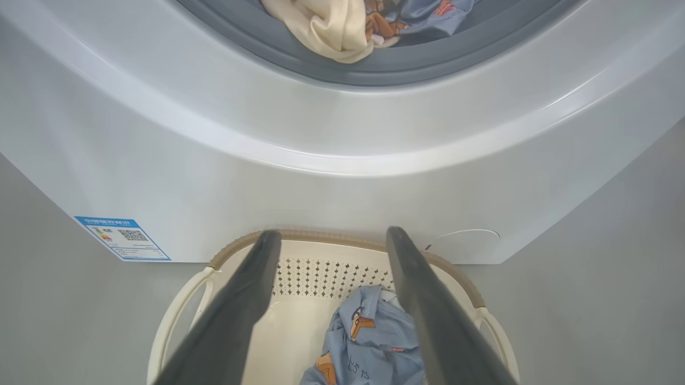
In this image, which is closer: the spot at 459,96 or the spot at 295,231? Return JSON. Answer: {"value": "spot at 459,96"}
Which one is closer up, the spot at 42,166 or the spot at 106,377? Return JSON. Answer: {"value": "spot at 42,166"}
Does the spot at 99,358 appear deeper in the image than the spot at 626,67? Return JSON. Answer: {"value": true}
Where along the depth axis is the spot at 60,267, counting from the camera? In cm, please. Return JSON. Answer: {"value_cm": 37.1}
